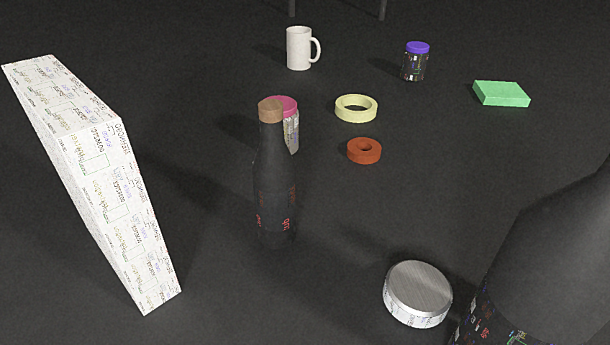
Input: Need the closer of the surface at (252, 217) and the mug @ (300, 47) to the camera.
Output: I'd say the surface at (252, 217).
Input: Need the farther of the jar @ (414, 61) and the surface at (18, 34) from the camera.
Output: It would be the surface at (18, 34).
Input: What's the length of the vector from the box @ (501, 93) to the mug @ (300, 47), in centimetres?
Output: Close to 55.7 cm.
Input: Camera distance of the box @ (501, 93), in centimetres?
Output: Approximately 92.9 cm.
